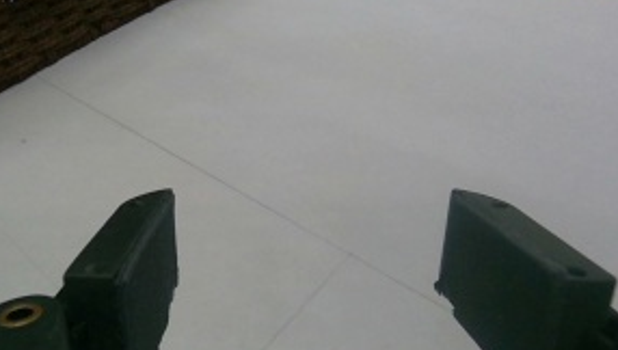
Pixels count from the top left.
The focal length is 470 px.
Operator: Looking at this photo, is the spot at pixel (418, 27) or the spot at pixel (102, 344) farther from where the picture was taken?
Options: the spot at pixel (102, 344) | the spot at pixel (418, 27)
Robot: the spot at pixel (418, 27)
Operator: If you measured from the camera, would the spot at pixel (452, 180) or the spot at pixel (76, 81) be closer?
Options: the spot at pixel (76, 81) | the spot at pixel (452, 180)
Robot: the spot at pixel (452, 180)
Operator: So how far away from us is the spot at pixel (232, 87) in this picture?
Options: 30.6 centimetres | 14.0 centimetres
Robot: 30.6 centimetres
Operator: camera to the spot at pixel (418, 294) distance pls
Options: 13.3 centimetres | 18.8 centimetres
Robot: 18.8 centimetres
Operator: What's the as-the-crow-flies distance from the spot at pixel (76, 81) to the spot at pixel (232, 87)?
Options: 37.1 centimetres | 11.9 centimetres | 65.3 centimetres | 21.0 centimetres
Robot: 11.9 centimetres
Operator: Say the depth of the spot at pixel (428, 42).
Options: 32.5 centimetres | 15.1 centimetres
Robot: 32.5 centimetres
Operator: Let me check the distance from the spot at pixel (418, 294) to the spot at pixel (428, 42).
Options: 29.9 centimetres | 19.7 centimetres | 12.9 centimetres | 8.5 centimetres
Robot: 19.7 centimetres
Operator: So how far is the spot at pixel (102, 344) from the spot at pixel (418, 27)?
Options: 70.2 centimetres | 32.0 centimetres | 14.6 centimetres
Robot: 32.0 centimetres
